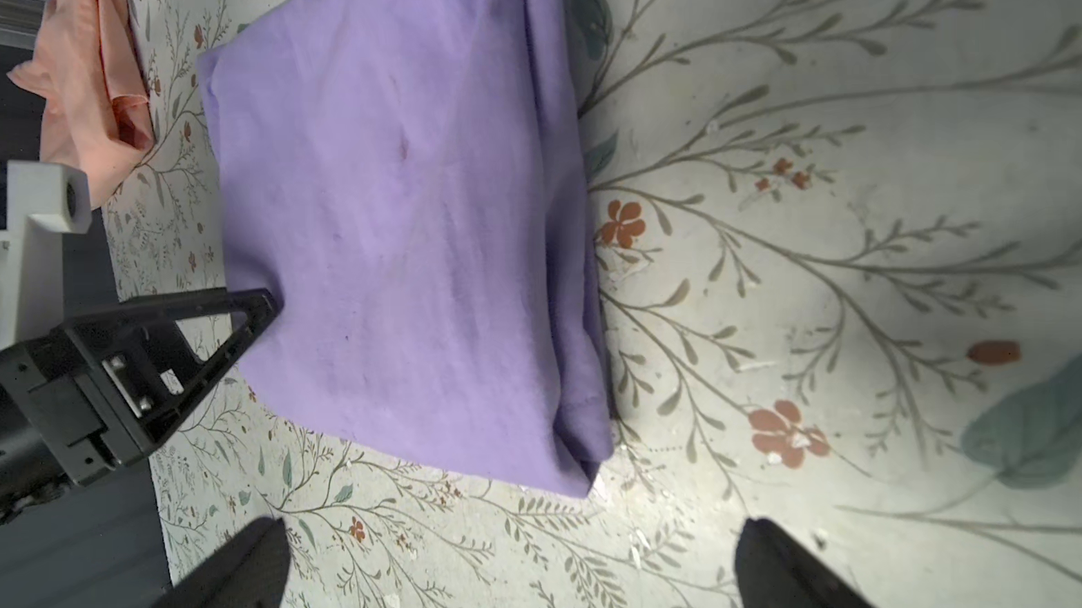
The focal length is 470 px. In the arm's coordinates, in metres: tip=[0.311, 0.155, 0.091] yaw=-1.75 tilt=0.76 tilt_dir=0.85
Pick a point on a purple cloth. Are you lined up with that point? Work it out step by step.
Purple cloth: pixel (387, 97)
Going straight down, the gripper lands at: (661, 417)
Gap right in the picture: about -0.099 m
Gap up in the picture: about 0.107 m
Picture right, in the arm's axes = (cos(yaw), sin(yaw)) = (cos(-1.75), sin(-1.75)) = (-0.178, -0.984)
Picture up, in the arm's axes = (-sin(yaw), cos(yaw)) = (0.984, -0.178)
Move = gap right * picture right + gap up * picture up = -0.099 * (-0.178, -0.984) + 0.107 * (0.984, -0.178) = (0.123, 0.078) m
New position = tip + move = (0.311, 0.155) + (0.123, 0.078) = (0.434, 0.233) m
Distance to move = sqrt(0.123^2 + 0.078^2) = 0.146 m
Lined up (within 0.02 m)? 0.146 >= 0.02, so no
